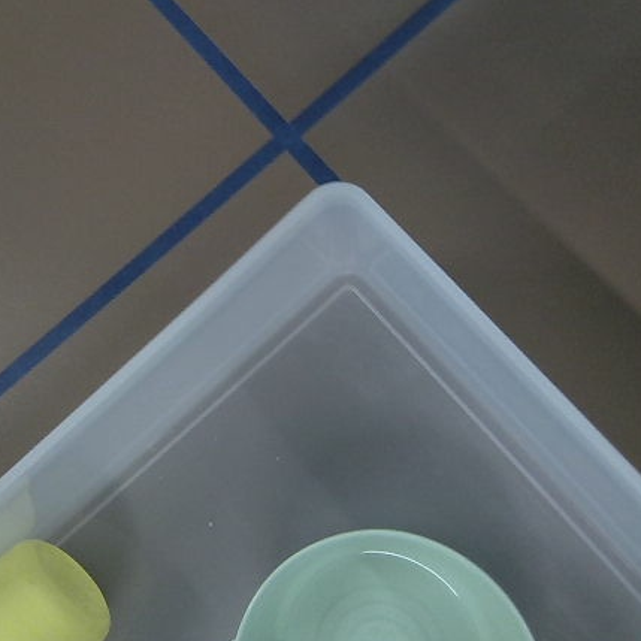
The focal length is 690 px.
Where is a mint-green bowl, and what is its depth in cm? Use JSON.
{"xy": [369, 584], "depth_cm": 31.4}
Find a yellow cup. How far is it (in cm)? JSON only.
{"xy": [35, 598], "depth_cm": 28.7}
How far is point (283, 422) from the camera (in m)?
0.335
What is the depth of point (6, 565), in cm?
30.0
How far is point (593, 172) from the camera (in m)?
0.326
